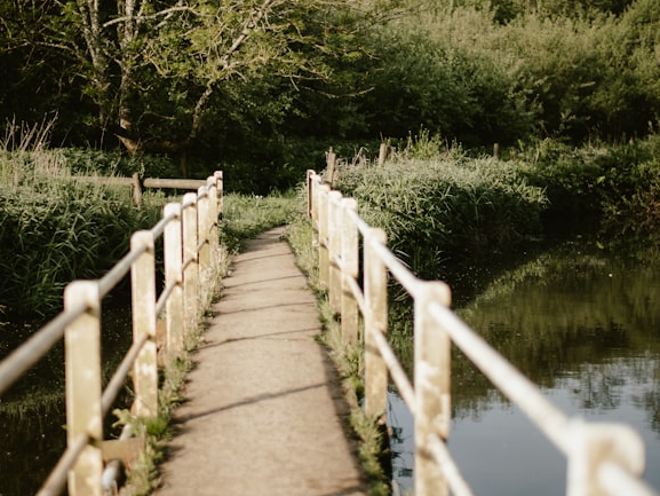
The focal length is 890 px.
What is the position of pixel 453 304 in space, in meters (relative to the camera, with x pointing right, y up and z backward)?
(1.83, -0.83, -13.42)

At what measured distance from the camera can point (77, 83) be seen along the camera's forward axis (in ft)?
75.7

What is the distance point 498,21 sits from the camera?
125 feet

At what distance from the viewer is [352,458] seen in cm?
497

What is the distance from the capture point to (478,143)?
3090 centimetres

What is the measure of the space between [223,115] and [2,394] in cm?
1673

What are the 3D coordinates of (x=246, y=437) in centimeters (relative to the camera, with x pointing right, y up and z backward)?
(-50, -113, -532)

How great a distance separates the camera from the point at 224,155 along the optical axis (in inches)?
998

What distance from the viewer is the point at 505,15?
126 ft

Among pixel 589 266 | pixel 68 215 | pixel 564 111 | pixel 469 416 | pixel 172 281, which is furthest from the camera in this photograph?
pixel 564 111

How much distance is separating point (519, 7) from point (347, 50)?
17.5 metres

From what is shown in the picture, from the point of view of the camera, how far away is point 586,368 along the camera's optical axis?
10575mm

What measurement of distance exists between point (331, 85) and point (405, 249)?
42.0 ft

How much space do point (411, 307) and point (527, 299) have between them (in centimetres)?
225

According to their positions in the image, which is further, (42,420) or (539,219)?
(539,219)

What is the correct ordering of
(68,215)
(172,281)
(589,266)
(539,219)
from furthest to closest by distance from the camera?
(539,219) → (589,266) → (68,215) → (172,281)

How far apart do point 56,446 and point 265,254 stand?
6938mm

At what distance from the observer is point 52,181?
42.8ft

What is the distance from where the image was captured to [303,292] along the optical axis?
10.3m

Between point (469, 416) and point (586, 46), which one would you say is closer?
point (469, 416)

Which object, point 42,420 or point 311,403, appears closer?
point 311,403

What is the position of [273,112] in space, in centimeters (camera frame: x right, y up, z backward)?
(-157, 377, -2470)

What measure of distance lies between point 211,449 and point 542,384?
18.0 feet
